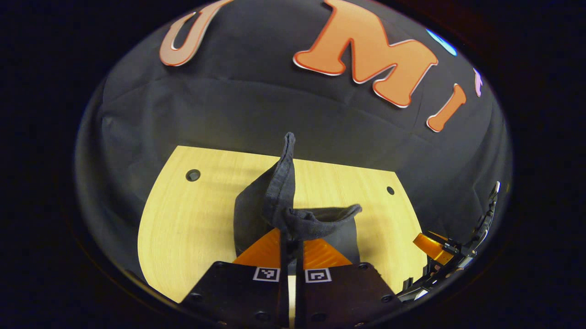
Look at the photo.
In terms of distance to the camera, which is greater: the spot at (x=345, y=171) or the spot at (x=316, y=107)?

spot at (x=345, y=171)

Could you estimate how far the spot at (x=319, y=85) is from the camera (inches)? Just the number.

12.6

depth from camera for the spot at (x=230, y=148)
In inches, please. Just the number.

20.4

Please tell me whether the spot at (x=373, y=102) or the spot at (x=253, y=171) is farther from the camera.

spot at (x=253, y=171)

